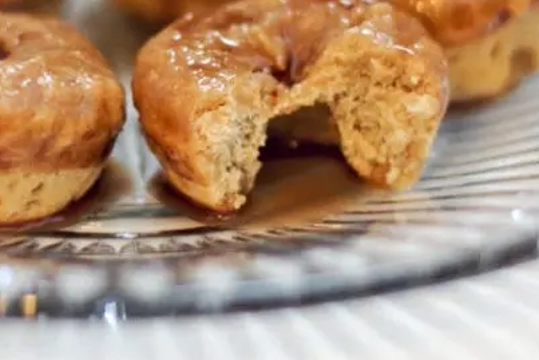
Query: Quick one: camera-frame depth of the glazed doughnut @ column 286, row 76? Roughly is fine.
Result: 411 mm
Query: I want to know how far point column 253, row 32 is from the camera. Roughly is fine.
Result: 416 mm
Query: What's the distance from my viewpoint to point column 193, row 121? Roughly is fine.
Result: 397 mm
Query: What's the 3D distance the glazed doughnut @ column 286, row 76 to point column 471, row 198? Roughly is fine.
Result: 47 mm
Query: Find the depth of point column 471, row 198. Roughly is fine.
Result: 391 mm
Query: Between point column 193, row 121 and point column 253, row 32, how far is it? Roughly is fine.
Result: 28 mm
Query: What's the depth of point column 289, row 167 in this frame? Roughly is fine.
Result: 418 mm
